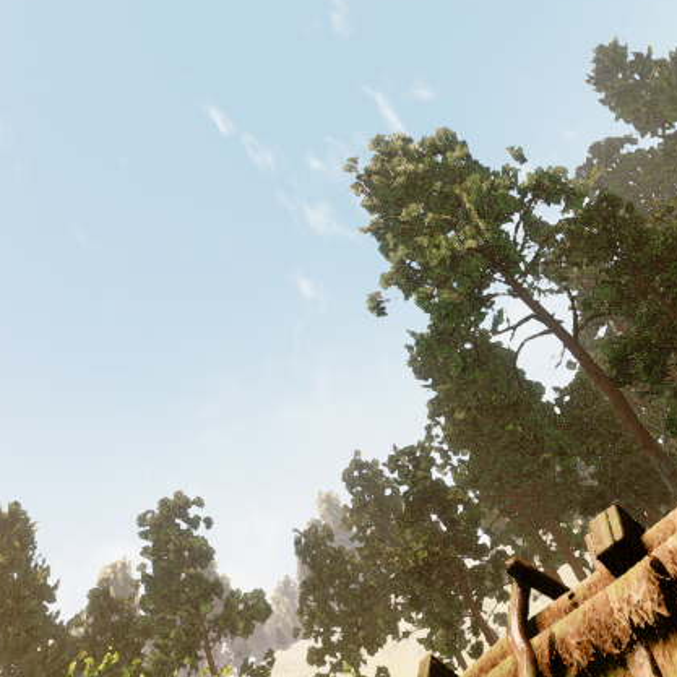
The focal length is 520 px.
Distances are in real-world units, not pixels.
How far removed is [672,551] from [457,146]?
42556 millimetres

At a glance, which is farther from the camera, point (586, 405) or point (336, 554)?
point (336, 554)

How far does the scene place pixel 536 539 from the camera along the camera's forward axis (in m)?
44.8

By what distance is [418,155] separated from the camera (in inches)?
1793

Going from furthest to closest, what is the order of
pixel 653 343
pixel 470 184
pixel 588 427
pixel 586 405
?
pixel 586 405
pixel 588 427
pixel 470 184
pixel 653 343

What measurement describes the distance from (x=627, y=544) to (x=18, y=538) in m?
53.8

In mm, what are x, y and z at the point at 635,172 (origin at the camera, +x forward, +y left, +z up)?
(68942, -41934, 23398)

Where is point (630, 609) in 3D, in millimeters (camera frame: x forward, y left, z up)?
(3021, -1732, -1586)

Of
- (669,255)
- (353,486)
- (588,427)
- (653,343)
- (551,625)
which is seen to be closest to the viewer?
(551,625)

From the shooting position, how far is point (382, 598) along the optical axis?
49747 mm

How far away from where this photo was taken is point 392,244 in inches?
1810

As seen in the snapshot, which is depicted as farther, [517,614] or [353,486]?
[353,486]

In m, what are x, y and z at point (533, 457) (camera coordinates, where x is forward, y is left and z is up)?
(46.25, -17.76, -10.55)

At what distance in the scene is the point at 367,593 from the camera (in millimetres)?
47232

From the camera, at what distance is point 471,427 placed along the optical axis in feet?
151

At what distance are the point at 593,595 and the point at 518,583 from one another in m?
0.69

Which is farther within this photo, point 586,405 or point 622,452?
point 586,405

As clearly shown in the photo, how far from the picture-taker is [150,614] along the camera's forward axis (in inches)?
1764

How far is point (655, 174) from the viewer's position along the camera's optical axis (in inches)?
2614

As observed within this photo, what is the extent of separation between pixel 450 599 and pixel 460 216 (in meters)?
29.6

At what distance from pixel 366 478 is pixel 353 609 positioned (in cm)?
1258

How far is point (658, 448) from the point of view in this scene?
31931mm

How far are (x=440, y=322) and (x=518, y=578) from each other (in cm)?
3763
